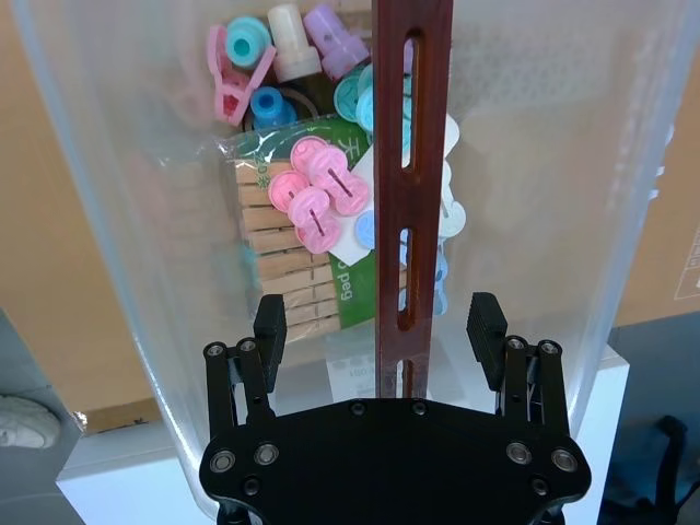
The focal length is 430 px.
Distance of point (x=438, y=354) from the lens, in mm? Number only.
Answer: 313
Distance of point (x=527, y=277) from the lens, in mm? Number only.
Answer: 353
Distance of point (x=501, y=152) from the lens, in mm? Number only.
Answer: 297
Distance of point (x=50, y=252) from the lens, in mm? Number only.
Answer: 290
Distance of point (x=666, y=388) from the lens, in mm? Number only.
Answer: 1179
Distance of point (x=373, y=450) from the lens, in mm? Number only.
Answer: 110
